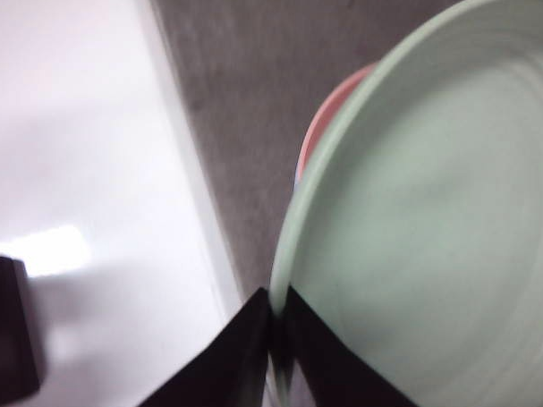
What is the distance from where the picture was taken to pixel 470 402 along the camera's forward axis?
0.575 feet

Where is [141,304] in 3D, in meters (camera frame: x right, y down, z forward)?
(-0.080, 0.063, 0.251)

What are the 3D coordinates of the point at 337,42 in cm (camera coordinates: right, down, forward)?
(5.4, -13.1, 32.8)

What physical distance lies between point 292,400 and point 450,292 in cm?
9.2

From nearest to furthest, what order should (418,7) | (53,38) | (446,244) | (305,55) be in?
(446,244), (53,38), (305,55), (418,7)

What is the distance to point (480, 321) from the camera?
181mm

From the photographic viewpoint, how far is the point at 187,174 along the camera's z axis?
277 mm

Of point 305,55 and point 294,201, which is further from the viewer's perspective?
point 305,55

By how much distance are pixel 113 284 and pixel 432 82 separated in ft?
0.691

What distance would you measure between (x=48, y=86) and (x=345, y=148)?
23.3 centimetres

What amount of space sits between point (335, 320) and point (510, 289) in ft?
0.305

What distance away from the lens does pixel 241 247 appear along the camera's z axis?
27.2cm

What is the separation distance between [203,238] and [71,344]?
99 mm

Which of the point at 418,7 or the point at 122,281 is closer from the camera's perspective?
the point at 122,281

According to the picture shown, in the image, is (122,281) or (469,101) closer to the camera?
(469,101)

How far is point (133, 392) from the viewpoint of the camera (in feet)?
0.785

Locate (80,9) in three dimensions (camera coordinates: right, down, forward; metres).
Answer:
(-0.137, -0.139, 0.291)

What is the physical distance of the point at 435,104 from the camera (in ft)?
0.472

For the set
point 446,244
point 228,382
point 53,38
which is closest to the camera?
point 228,382

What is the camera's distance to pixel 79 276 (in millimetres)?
248

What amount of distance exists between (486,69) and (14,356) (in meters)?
0.273

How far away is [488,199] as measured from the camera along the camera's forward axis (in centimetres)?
16.9

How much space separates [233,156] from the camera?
0.287 meters
